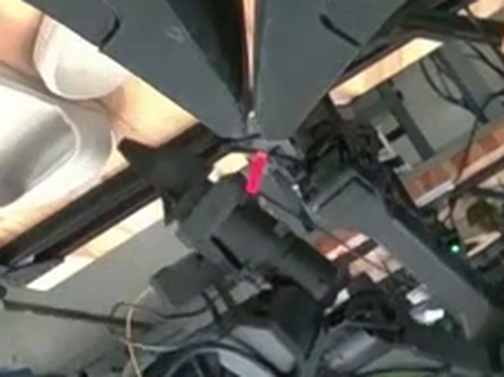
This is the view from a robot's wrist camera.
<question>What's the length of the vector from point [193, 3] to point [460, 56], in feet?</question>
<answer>6.0</answer>
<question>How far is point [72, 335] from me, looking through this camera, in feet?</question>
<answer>14.1</answer>
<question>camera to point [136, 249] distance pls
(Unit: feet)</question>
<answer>11.8</answer>
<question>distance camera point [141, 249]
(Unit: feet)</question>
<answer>11.8</answer>
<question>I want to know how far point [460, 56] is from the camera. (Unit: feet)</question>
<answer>5.9</answer>
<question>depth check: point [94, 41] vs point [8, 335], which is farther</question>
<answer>point [8, 335]</answer>
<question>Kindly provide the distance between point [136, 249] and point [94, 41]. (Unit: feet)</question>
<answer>11.7</answer>
